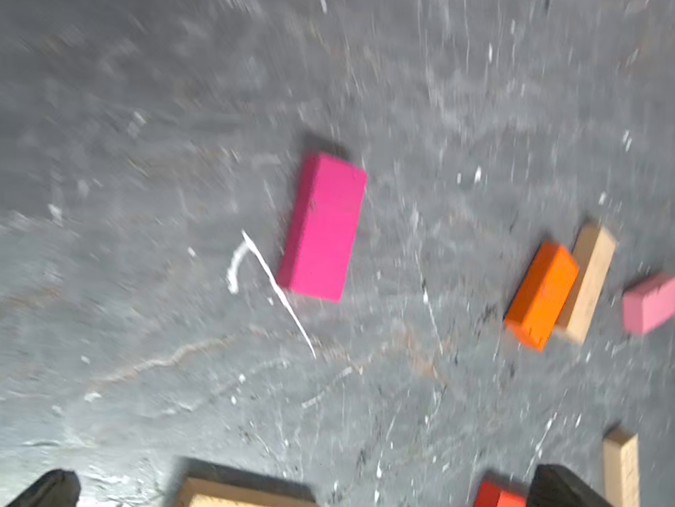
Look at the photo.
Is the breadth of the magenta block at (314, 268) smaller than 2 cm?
no
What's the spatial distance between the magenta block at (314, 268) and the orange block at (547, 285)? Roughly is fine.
around 18 cm
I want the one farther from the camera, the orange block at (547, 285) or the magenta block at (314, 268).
the orange block
